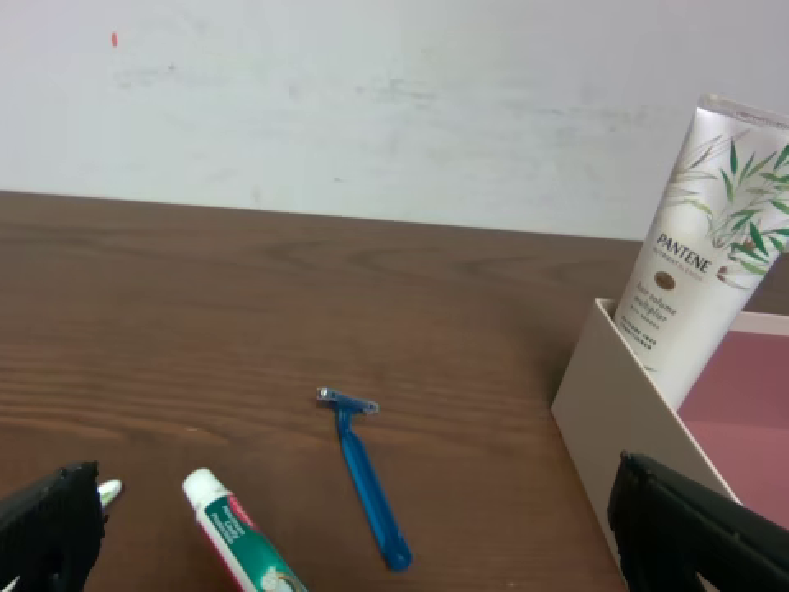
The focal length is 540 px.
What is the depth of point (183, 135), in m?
0.569
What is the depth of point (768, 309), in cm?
53.1
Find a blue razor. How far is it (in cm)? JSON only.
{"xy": [350, 405], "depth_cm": 35.1}
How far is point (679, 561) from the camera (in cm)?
7.8
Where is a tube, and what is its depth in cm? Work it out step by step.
Position in the image: (760, 161)
Endpoints: (628, 342), (782, 117)
Size in pixels = √((782 - 628)² + (342 - 117)²) = 273 px
True size ≈ 12.4 cm
Depth = focal length × true size / size in pixels = 540 × 12.4 / 273 = 24.5 cm
